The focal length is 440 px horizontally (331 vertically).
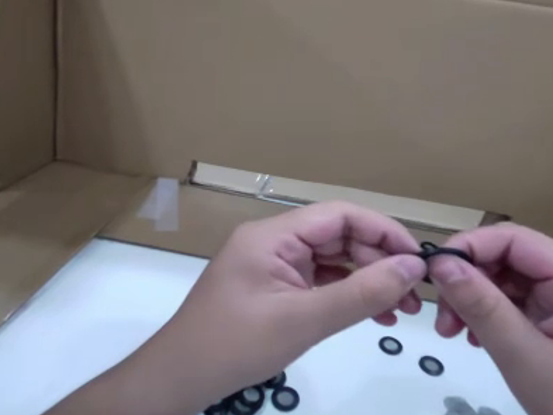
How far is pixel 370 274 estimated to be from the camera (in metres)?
0.185

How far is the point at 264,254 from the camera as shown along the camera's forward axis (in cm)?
19.2

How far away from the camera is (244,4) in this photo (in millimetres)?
519

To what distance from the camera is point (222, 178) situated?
757 millimetres

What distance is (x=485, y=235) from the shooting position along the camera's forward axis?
191 mm

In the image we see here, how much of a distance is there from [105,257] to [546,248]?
1.653 ft

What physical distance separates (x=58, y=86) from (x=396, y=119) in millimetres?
519

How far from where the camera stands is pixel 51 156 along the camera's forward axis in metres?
0.750

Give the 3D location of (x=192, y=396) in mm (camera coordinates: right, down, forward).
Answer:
(-31, 92, 198)

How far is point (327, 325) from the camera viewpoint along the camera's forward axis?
0.183 metres

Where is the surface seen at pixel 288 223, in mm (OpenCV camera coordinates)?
(6, 8, 194)

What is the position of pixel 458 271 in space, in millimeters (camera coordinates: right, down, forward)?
(73, 32, 186)

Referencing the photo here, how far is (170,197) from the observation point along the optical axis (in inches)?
27.57

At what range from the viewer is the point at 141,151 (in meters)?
0.707
